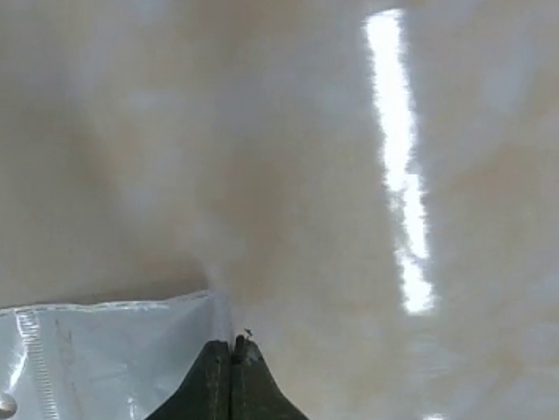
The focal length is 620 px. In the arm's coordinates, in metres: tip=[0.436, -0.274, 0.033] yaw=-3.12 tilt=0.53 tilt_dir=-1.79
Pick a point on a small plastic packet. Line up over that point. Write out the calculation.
Small plastic packet: at (64, 379)
Where the gripper would land: (226, 333)
Gap right in the picture ≈ -0.042 m
Gap up in the picture ≈ -0.011 m
Picture right, in the arm's axes = (cos(yaw), sin(yaw)) = (cos(-3.12), sin(-3.12)) = (-1.000, -0.022)
Picture up, in the arm's axes = (-sin(yaw), cos(yaw)) = (0.022, -1.000)
Move = gap right × picture right + gap up × picture up = -0.042 × (-1.000, -0.022) + (-0.011) × (0.022, -1.000) = (0.042, 0.012) m
Target = tip + move = (0.436, -0.274) + (0.042, 0.012) = (0.478, -0.262) m
Length of the move = √(0.042² + 0.012²) = 0.044 m
Lined up before moving (within 0.02 m)? 0.044 ≥ 0.02, so no
